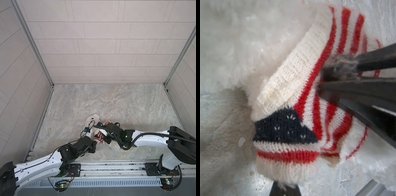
Question: Estimate the real-world distance between the sleeve at [286, 159] and the surface at [282, 92]. Give it in meters. A rough figure will do.
Answer: 0.04 m.

Question: Estimate the real-world distance between the surface at [271, 95] and the surface at [218, 153].
A) 0.20 m
B) 0.30 m
C) 0.08 m
D) 0.13 m
Answer: C

Question: Estimate the real-world distance between the surface at [273, 135] and the surface at [294, 165].
A) 0.02 m
B) 0.04 m
Answer: A

Question: Estimate the real-world distance between the surface at [361, 141] and the surface at [251, 170].
A) 0.11 m
B) 0.23 m
Answer: A

